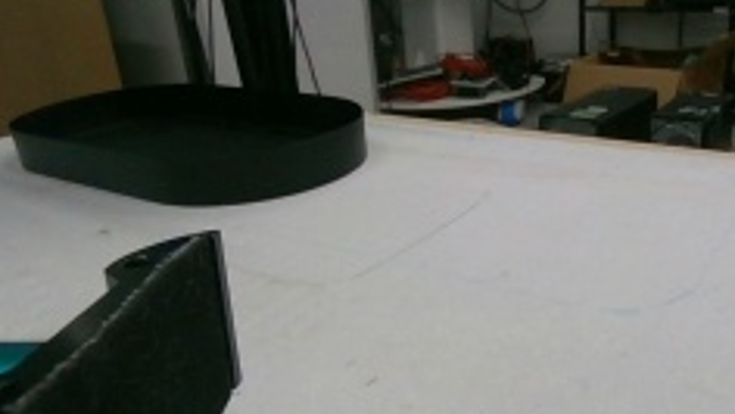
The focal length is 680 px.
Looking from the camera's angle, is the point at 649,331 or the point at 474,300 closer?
the point at 649,331

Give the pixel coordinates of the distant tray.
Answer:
(188, 144)

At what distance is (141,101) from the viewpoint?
64.1 cm

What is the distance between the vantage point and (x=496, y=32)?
11.399 feet

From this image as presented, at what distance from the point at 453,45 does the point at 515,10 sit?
45.8 cm

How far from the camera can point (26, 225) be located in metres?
0.42

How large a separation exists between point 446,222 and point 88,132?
38.8cm

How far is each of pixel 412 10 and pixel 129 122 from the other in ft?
8.66

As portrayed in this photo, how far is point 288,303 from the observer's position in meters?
0.29

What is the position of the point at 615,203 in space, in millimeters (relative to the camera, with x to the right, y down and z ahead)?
(129, -2, 339)

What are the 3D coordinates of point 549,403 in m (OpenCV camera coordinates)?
(0.056, 0.061, 0.201)

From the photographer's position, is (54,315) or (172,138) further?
(172,138)

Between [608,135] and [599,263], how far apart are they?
1.44 meters

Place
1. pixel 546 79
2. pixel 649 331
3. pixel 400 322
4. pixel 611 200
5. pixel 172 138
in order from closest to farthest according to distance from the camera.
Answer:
pixel 649 331 → pixel 400 322 → pixel 611 200 → pixel 172 138 → pixel 546 79

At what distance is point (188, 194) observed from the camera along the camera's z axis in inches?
16.29

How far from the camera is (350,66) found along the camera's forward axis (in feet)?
8.00

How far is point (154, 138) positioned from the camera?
22.70 inches

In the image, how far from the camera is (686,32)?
2781 millimetres
